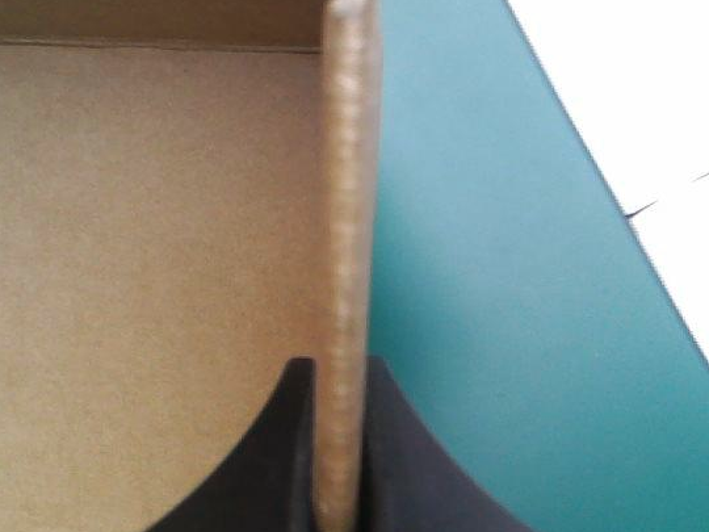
Which one's further back, the spot at pixel [222, 515] or the spot at pixel [426, 296]? Reply in plain English.
Measured from the camera, the farther of the spot at pixel [222, 515] and the spot at pixel [426, 296] is the spot at pixel [426, 296].
How far does the camera sit from the spot at pixel [586, 445], in inches? Roughly is fine. Reply in plain English.
In camera coordinates, the spot at pixel [586, 445] has a depth of 11 in.
How far does the camera sit from the spot at pixel [549, 489], in inches? Roughly is fine. Reply in plain English.
From where the picture was taken, the spot at pixel [549, 489] is about 11 in away.
the depth at the spot at pixel [615, 124], in inches? Roughly is fine. Reply in plain English.
From where the picture was taken, the spot at pixel [615, 124] is about 11 in away.
Work out how far the spot at pixel [426, 296] is from the spot at pixel [399, 63]. (Unit: inches) Roughly is fine. Reply in plain English.
The Euclidean distance from the spot at pixel [426, 296] to the spot at pixel [399, 63] measures 4 in.
Looking at this photo, what's the depth of the spot at pixel [399, 63], in inches? Roughly is fine. Reply in plain English.
Looking through the camera, the spot at pixel [399, 63] is about 11 in away.
In this picture, how far from the camera is the spot at pixel [444, 86], in inches? Roughly is fine. Reply in plain English.
The scene depth at the spot at pixel [444, 86] is 11 in.
